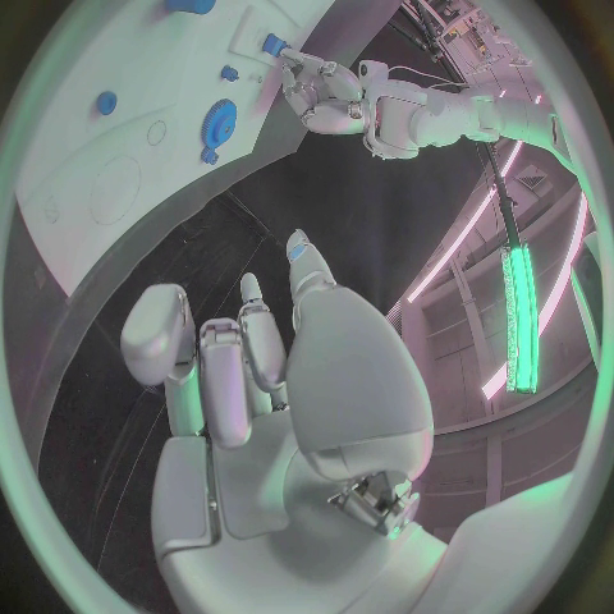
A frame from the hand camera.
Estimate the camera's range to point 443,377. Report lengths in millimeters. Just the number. 2051
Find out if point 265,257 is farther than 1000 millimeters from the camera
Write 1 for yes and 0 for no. 0
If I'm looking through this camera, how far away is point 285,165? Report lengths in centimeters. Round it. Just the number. 76
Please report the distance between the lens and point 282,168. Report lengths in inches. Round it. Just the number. 30
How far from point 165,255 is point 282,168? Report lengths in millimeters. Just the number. 637
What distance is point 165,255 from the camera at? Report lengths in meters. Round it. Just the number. 0.57
